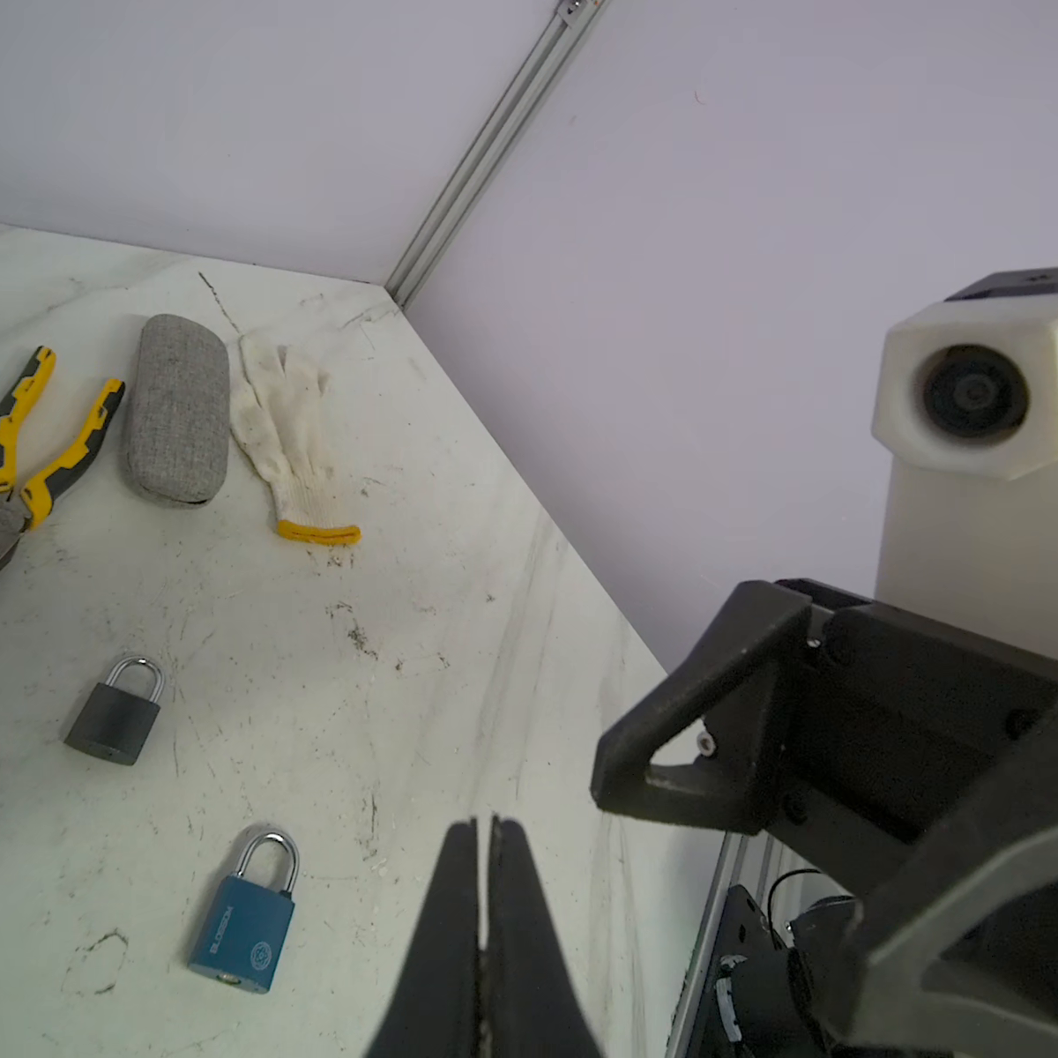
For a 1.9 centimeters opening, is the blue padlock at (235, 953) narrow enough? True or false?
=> False.
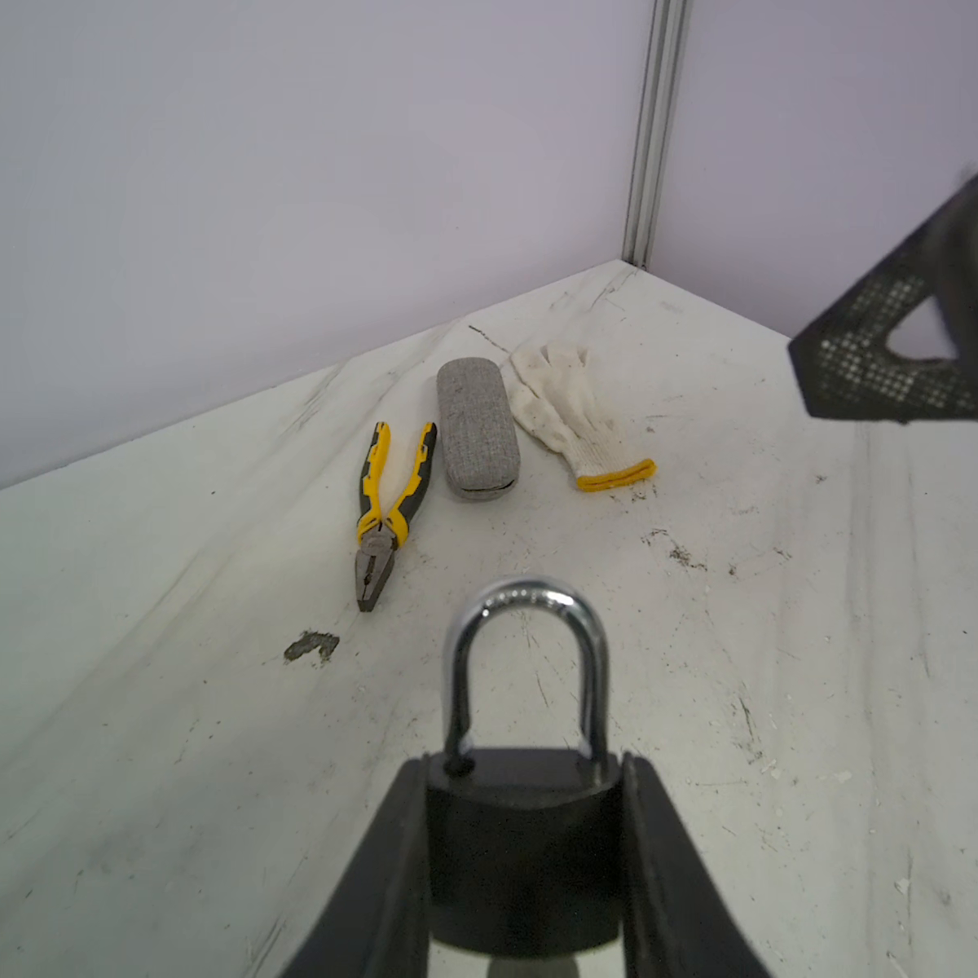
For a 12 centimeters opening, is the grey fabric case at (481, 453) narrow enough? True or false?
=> True.
